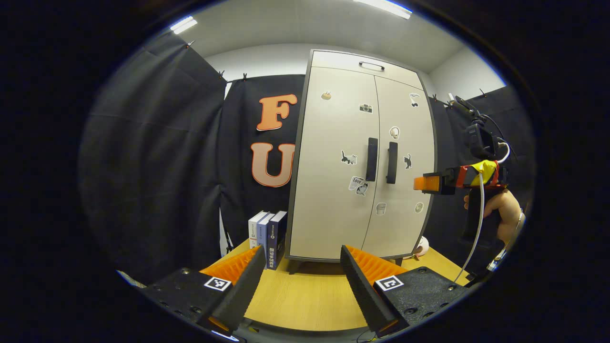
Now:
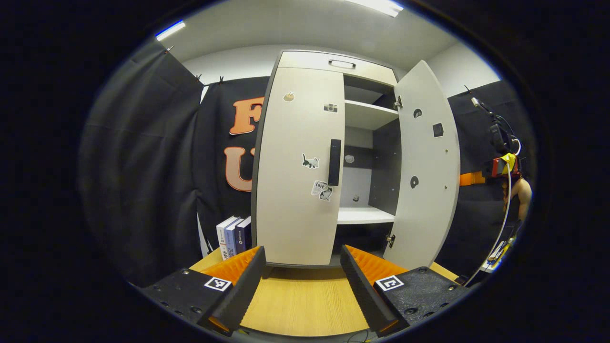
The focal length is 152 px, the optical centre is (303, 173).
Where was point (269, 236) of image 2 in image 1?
[302, 230]
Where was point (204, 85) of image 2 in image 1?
[227, 82]
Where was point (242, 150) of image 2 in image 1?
[269, 146]
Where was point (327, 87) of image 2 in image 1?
[361, 88]
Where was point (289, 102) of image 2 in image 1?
[326, 100]
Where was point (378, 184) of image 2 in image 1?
hidden
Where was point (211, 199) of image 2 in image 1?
[235, 194]
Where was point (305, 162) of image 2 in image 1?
[343, 158]
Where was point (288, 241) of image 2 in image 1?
[322, 235]
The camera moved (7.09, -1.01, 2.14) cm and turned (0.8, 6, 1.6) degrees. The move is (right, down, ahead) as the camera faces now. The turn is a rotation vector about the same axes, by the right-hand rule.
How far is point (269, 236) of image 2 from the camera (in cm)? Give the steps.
Same point in image 1: (302, 230)
Lens distortion: too large to triangulate
Depth ≈ 44.8 cm
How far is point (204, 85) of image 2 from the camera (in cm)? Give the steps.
Same point in image 1: (227, 82)
Lens distortion: too large to triangulate
Depth ≈ 89.7 cm
